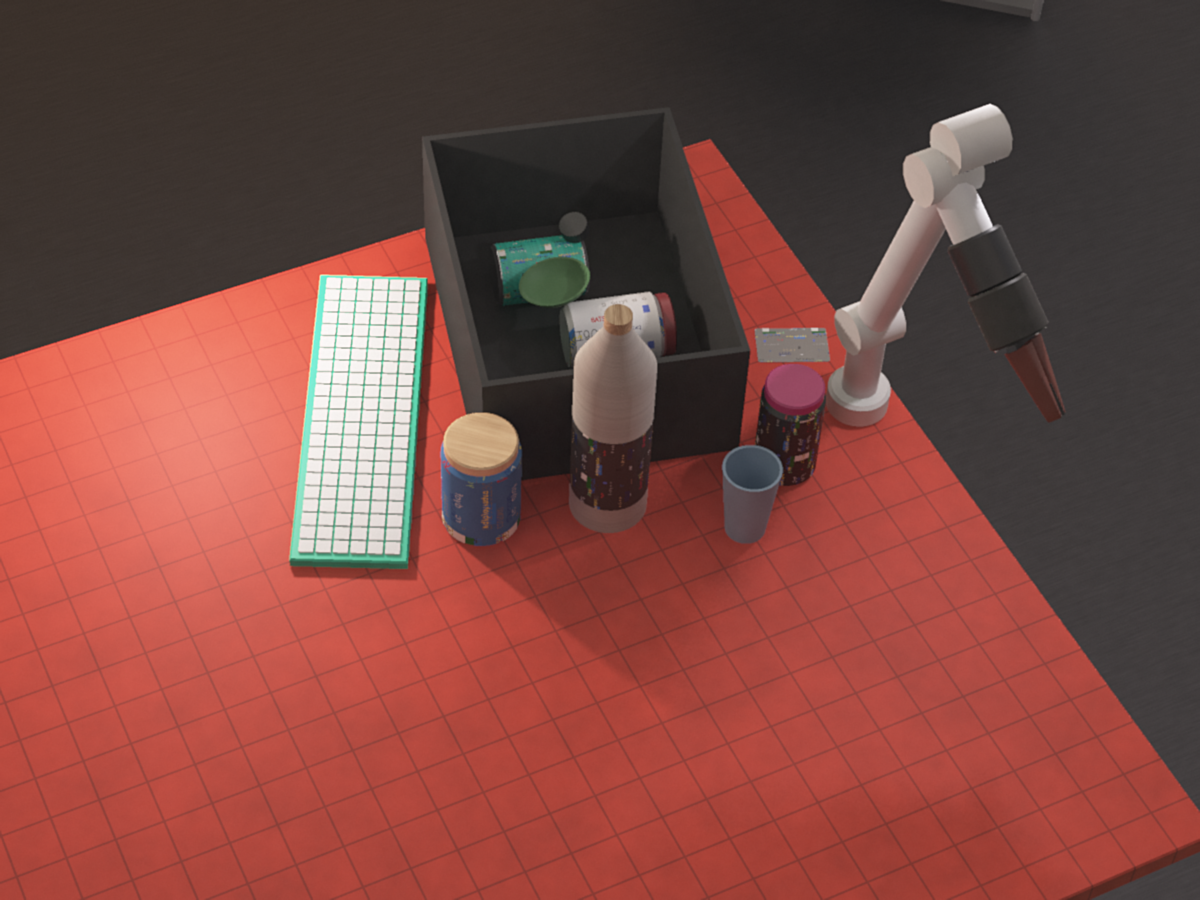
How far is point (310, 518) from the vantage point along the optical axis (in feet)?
9.141

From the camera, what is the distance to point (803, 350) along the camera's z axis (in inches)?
117.90

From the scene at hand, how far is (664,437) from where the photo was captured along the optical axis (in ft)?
9.342

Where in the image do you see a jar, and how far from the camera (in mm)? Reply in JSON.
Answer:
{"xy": [481, 479], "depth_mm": 2698}

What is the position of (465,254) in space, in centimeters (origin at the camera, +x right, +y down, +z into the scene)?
(-16.5, -24.0, 307.5)

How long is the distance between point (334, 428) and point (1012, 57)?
1991mm

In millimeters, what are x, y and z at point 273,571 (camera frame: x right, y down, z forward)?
(-359, 134, 2759)

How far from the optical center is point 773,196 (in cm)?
419.1

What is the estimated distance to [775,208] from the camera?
4.173 m

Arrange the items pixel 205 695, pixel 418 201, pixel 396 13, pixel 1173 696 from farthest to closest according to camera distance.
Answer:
pixel 396 13 > pixel 418 201 > pixel 1173 696 > pixel 205 695

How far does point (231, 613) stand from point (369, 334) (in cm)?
42.1

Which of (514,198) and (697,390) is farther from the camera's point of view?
(514,198)

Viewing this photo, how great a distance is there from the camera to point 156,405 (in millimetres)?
2907

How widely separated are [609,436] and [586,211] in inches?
20.12

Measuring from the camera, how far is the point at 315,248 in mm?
4078

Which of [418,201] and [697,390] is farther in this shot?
[418,201]

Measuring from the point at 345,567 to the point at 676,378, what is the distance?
1.378ft

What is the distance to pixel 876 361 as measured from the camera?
2.857 metres
